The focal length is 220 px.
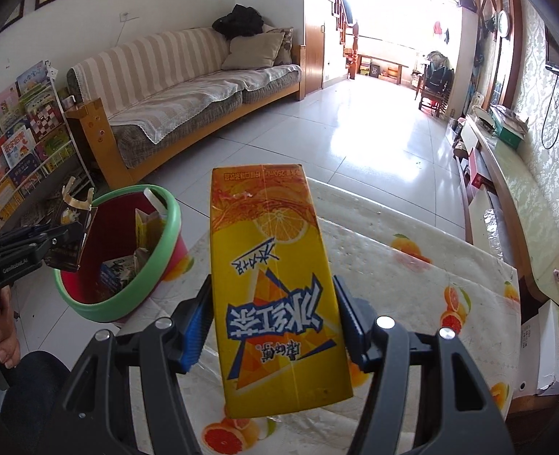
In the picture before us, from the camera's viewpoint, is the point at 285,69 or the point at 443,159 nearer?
the point at 443,159

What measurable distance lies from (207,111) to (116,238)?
0.95m

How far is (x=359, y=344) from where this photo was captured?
6.9cm

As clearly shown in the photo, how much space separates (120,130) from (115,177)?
0.22m

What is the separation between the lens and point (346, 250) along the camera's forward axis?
0.922ft

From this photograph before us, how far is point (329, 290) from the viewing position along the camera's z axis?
9.3 cm

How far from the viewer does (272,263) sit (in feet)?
0.32

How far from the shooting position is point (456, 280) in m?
0.24

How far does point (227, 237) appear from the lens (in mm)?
104

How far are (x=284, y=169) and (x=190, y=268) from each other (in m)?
0.19

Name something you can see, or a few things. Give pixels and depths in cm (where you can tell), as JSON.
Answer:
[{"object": "yellow orange-drink carton", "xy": [272, 284], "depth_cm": 9.3}, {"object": "bin", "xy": [167, 227], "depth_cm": 25.5}, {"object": "book rack", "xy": [21, 140]}, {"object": "white box", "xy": [545, 350]}]

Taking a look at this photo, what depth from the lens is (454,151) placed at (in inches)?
47.78

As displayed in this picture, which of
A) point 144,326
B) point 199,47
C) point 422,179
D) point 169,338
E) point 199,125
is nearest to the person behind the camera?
point 169,338

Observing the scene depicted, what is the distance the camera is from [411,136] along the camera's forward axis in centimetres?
154.2

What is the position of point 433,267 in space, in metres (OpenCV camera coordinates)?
(0.218, 0.057, 0.257)

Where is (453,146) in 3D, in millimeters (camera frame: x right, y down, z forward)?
(1546, -700, 1427)

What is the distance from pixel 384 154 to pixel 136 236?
56.31 inches

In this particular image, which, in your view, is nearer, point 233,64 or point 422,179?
point 422,179
